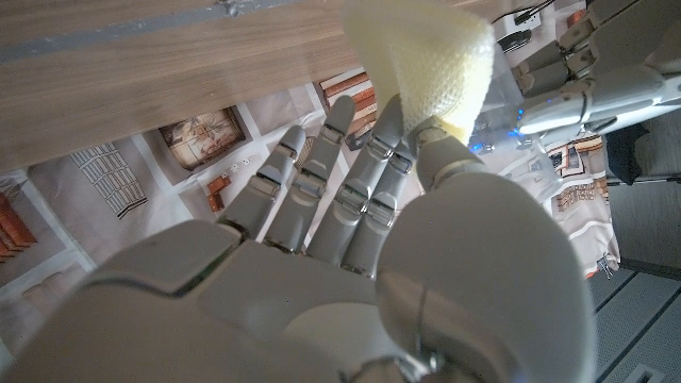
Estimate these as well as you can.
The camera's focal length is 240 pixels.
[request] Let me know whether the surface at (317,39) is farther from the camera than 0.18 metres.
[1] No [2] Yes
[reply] 2
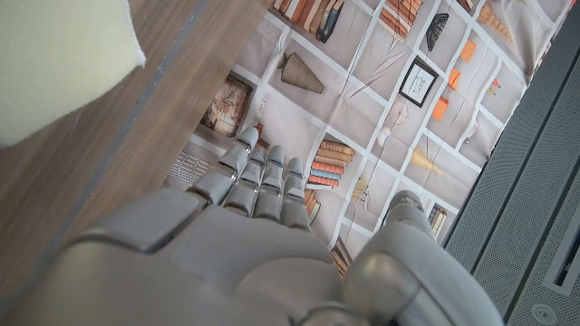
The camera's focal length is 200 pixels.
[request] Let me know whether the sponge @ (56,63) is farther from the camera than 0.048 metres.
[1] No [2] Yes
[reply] 2
